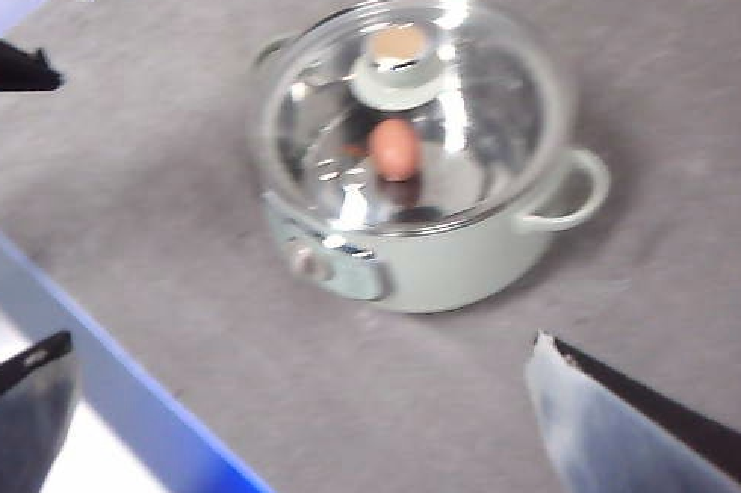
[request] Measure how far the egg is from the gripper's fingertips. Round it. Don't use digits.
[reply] Sixteen inches
